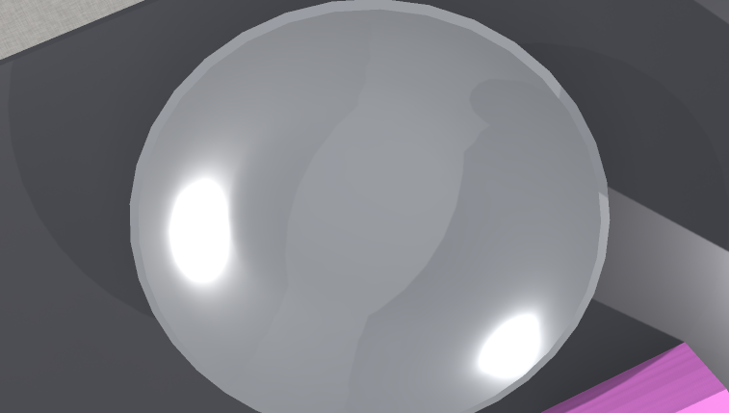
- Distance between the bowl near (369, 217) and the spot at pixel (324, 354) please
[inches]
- 2.5 inches.
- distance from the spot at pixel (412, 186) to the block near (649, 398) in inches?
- 5.4 inches.
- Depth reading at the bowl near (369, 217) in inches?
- 9.0 inches.
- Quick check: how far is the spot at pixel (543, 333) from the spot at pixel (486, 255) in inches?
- 1.4 inches.
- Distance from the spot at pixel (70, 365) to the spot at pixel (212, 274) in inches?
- 3.6 inches.
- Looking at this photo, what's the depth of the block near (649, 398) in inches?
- 9.7 inches.
